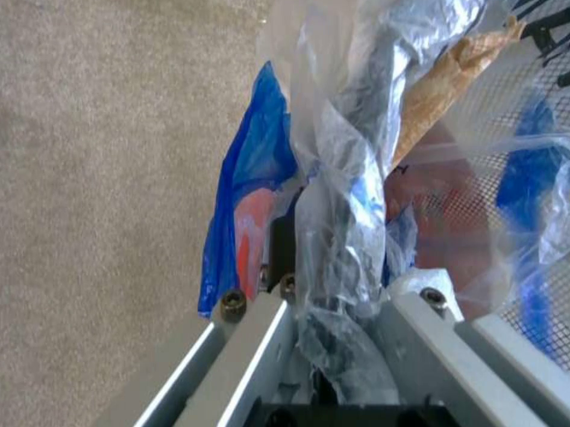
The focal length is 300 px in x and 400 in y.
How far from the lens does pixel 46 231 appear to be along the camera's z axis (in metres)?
0.365

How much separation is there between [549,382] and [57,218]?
0.466m

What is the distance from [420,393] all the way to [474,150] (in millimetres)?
211

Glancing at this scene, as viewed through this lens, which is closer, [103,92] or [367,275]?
[367,275]

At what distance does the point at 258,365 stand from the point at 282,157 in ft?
0.301

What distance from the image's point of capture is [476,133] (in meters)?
0.231

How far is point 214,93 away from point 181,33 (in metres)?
0.089

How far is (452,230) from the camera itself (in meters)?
0.255

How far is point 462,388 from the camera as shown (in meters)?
0.066

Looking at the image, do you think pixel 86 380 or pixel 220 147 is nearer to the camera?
pixel 86 380

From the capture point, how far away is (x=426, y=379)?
78mm

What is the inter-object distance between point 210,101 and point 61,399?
36.8 centimetres

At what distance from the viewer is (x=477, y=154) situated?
0.238m

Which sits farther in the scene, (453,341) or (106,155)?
(106,155)

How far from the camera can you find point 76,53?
1.336 feet

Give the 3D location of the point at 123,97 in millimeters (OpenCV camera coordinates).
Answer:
(-239, -129, 431)

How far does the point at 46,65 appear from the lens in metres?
0.390

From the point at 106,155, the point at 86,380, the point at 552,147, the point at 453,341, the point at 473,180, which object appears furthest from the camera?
the point at 106,155

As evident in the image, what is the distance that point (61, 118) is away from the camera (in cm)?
39.2

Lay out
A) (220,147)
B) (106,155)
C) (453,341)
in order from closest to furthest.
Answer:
(453,341) < (106,155) < (220,147)

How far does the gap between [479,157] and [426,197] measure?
46mm

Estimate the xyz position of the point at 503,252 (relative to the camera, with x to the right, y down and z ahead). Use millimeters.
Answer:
(178, 24, 238)

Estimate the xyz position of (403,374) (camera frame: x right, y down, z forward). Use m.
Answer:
(0.035, 0.036, 0.087)
